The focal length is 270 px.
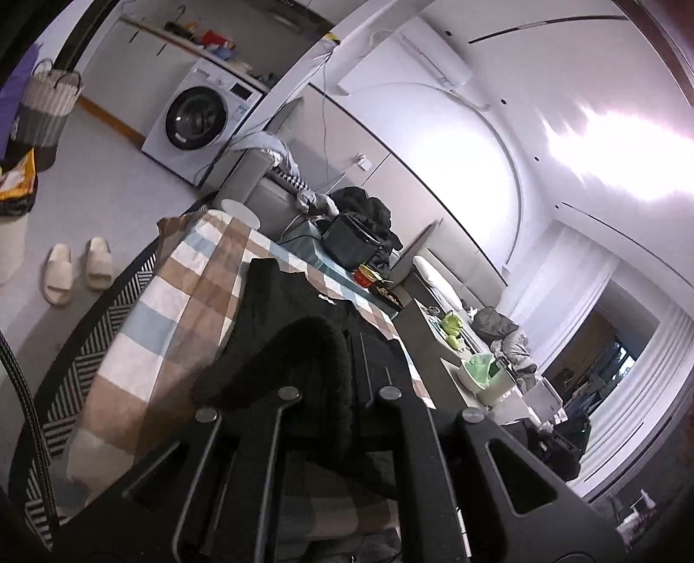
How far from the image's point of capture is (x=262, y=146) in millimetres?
1722

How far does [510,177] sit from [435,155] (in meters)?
1.349

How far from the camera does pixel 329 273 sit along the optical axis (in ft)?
4.726

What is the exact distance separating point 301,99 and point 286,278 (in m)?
2.054

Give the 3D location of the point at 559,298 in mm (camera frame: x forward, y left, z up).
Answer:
(3042, -3405, -396)

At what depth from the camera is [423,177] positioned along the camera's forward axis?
3.042 m

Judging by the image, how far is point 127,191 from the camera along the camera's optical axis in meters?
1.285

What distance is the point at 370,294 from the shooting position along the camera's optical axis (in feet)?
5.180

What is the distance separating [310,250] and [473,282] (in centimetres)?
327.2

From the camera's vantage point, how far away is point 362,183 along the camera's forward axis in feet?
9.620

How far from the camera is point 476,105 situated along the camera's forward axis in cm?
254.0

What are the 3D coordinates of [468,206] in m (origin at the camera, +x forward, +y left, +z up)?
(3.301, -1.802, 0.914)

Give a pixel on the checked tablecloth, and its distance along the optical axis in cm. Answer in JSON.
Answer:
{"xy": [174, 303], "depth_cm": 33.3}

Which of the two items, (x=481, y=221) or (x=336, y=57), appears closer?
(x=336, y=57)

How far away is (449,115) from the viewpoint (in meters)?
2.649

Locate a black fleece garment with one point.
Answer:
[282,312]

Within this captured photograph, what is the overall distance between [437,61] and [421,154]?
120.5 cm

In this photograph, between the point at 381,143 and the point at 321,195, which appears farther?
the point at 381,143

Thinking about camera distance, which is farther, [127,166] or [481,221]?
[481,221]
